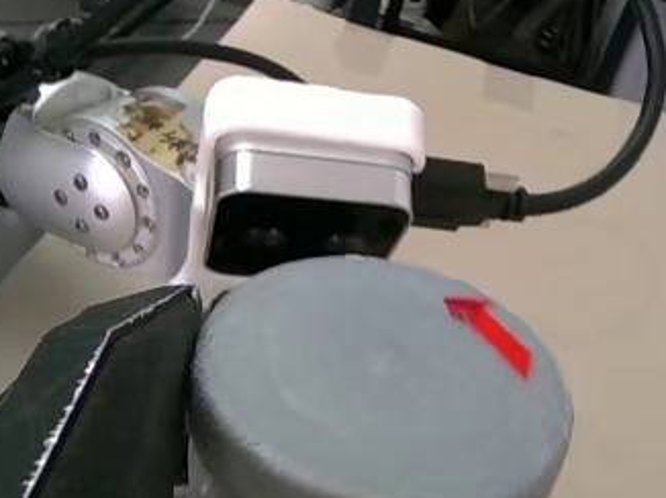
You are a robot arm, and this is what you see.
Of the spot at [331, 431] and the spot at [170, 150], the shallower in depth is the spot at [331, 431].
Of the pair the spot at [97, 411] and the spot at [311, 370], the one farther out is the spot at [311, 370].
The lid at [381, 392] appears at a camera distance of 9.0 centimeters.
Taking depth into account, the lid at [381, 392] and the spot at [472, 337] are 1.7 centimeters apart.
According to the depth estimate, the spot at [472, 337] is 10.0 centimeters from the camera.
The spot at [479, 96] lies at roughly 63.7 centimeters from the camera.
